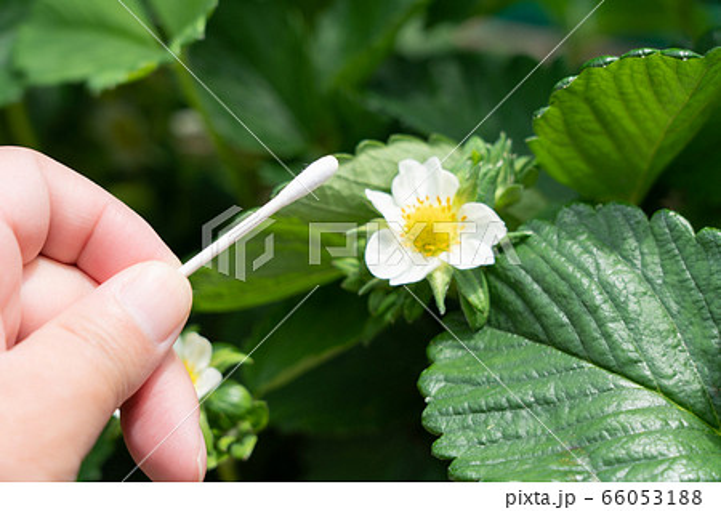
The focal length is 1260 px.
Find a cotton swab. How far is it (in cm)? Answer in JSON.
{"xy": [266, 210], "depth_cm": 26.9}
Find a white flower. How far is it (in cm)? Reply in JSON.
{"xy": [428, 226], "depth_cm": 28.2}
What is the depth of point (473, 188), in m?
0.280
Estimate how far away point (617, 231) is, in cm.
28.1
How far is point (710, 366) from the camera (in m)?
0.265
